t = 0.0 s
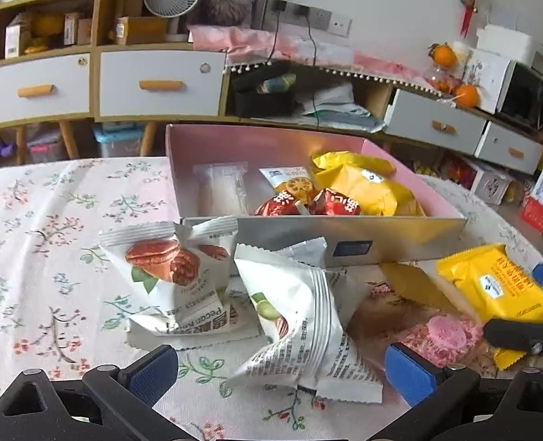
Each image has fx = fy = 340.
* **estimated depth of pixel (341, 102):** 1.096m.
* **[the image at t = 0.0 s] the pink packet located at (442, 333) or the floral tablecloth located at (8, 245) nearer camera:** The pink packet.
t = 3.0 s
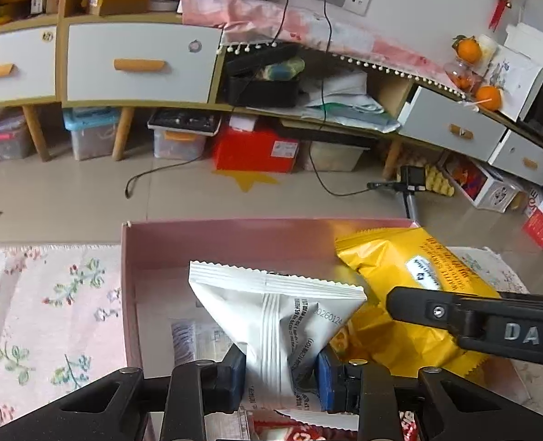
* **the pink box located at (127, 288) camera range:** 0.178m.
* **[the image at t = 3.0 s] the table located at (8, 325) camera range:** 0.173m.
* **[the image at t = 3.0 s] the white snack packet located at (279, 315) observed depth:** 0.122m.
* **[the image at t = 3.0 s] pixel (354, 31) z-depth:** 0.823m.
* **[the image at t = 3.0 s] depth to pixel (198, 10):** 0.673m.
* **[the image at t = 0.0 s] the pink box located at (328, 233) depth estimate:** 0.232m.
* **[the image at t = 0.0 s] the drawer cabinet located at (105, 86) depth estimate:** 0.850m.
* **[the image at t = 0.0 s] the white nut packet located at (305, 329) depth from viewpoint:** 0.140m.
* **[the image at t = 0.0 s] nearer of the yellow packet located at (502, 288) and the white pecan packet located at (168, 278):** The white pecan packet.
